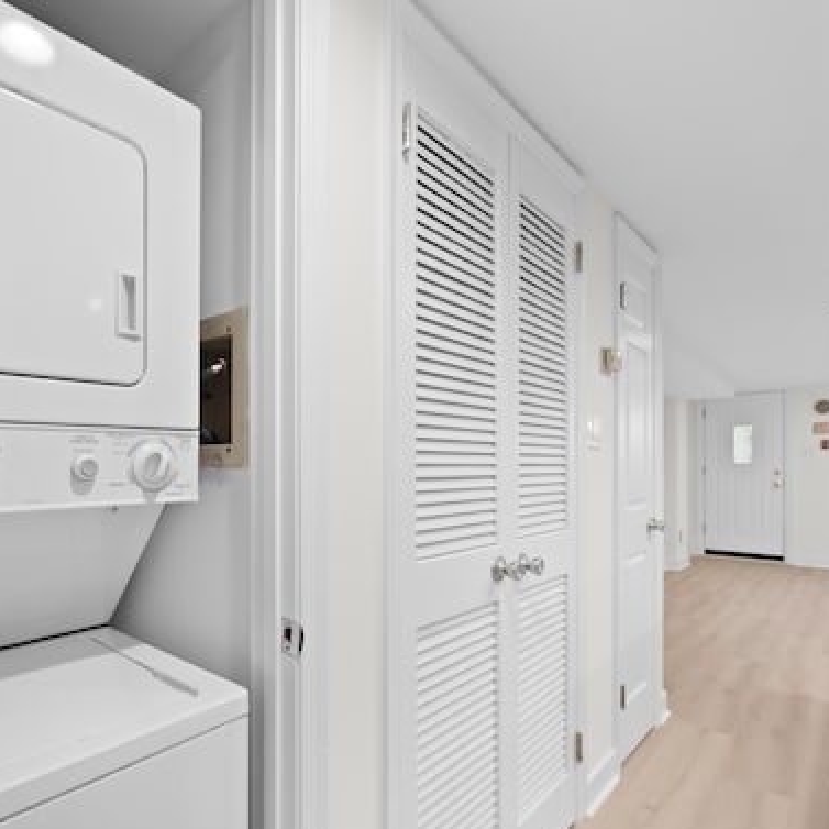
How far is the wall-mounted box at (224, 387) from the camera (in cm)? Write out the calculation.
Edge pixels: (225, 311), (225, 467)
Actual size ≈ 28.6 cm
Apparent size = 467 − 311 = 156 px
Focal length ≈ 590 px
Distance = focal length × actual size / apparent size = 590 × 28.6 / 156 = 108.2 cm
